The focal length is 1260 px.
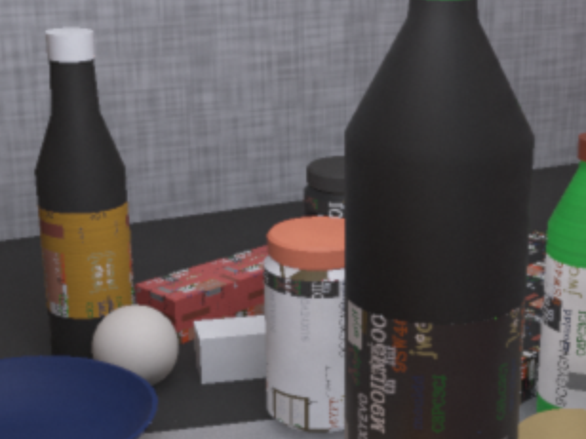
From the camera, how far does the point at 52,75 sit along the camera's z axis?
0.860m

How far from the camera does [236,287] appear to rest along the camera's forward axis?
969 mm

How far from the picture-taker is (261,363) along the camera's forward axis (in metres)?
0.881

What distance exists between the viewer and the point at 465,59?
1.797 ft

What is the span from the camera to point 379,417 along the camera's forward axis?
1.929 ft

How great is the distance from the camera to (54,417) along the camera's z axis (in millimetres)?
816

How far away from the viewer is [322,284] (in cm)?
76.1

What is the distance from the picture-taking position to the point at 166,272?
109.2cm
